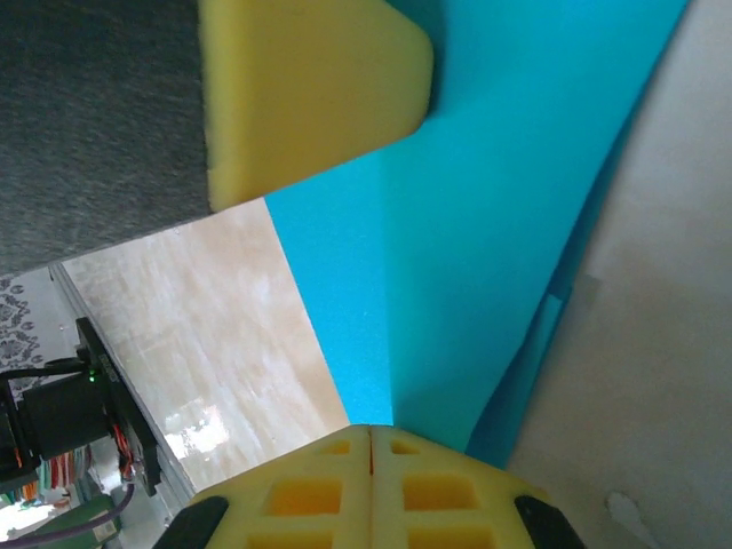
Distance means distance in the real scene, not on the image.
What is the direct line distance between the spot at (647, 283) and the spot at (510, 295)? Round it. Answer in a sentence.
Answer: The Euclidean distance from the spot at (647, 283) to the spot at (510, 295) measures 2 centimetres.
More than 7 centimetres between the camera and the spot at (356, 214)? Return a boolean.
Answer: True
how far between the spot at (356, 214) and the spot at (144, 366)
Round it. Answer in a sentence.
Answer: In the real scene, the spot at (356, 214) and the spot at (144, 366) are separated by 26 centimetres, point to point.
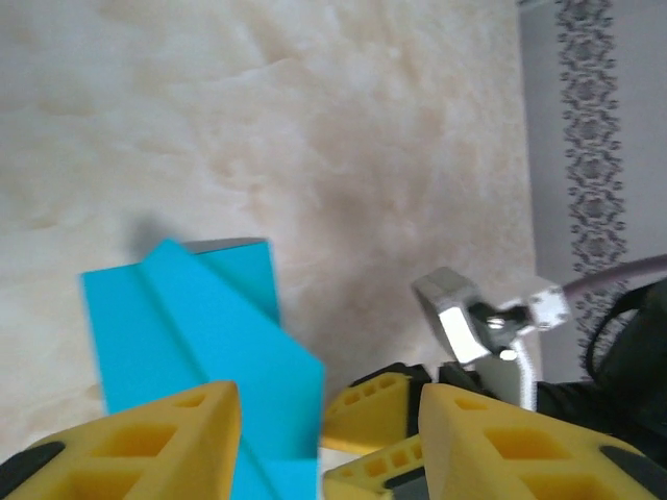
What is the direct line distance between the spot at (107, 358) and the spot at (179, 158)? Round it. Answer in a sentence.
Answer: The Euclidean distance from the spot at (107, 358) to the spot at (179, 158) measures 9 centimetres.
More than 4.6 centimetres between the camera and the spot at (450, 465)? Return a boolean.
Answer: True
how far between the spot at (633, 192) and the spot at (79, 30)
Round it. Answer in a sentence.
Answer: In the real scene, the spot at (633, 192) and the spot at (79, 30) are separated by 68 centimetres, point to point.
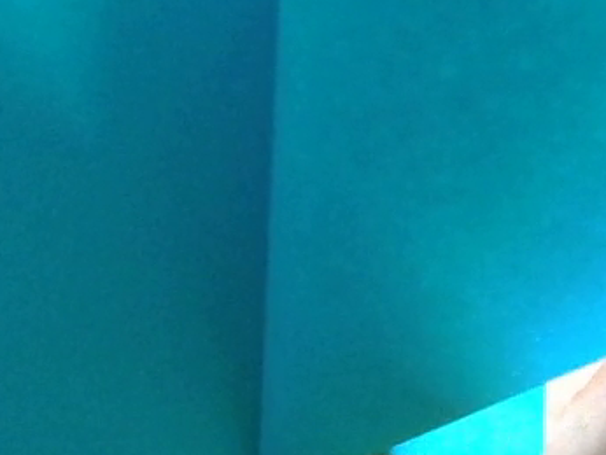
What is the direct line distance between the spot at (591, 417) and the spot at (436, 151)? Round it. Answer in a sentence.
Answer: The Euclidean distance from the spot at (591, 417) to the spot at (436, 151) measures 9 centimetres.
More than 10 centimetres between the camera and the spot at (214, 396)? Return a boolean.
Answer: False
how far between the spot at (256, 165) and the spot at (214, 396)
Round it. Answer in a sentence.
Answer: In the real scene, the spot at (256, 165) and the spot at (214, 396) are separated by 2 centimetres, point to point.
